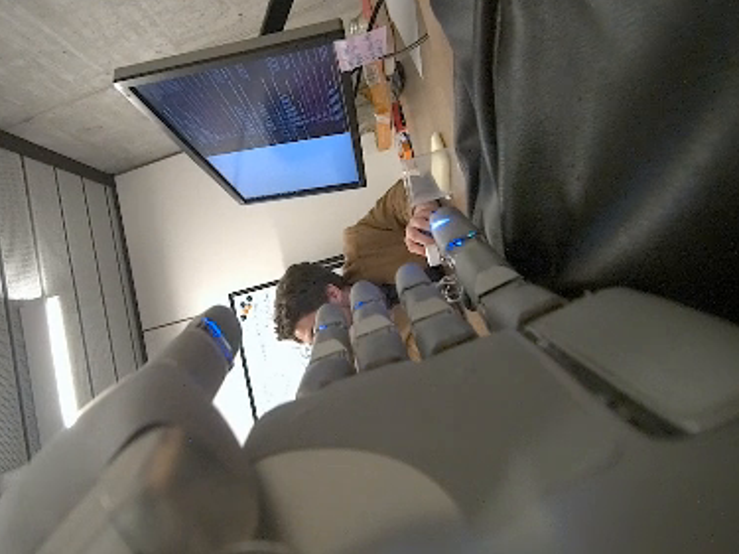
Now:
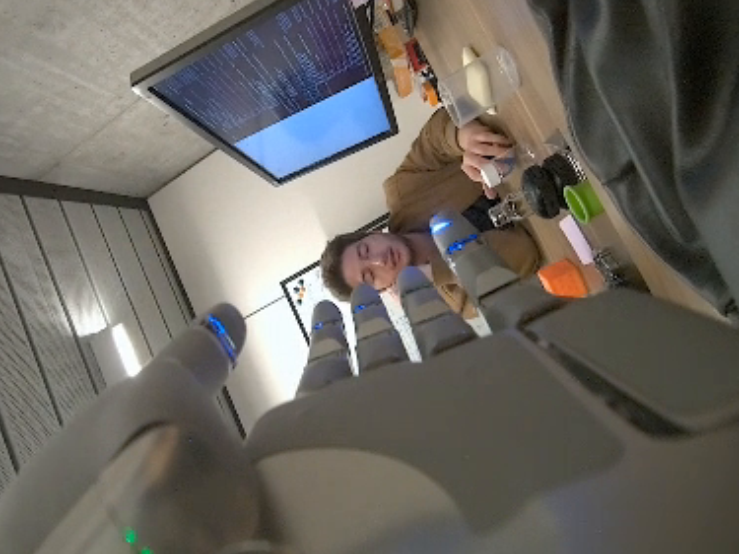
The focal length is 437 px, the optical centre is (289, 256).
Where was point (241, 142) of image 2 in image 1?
[214, 158]
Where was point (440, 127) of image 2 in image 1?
[401, 196]
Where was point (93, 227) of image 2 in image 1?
[51, 192]
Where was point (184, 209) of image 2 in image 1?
[149, 199]
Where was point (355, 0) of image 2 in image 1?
[342, 66]
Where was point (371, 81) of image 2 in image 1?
[347, 136]
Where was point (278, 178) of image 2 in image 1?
[246, 198]
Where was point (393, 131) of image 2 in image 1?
[361, 183]
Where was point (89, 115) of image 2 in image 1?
[72, 81]
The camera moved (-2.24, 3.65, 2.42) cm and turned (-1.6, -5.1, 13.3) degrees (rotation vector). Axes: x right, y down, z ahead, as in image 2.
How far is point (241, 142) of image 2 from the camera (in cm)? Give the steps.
Match in image 1: (214, 158)
Lens distortion: small, but non-square pixels can throw off triangulation
Estimated depth ≈ 98.9 cm
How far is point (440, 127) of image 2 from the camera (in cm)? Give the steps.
Match in image 1: (401, 196)
Lens distortion: small, but non-square pixels can throw off triangulation
Estimated depth ≈ 110.4 cm
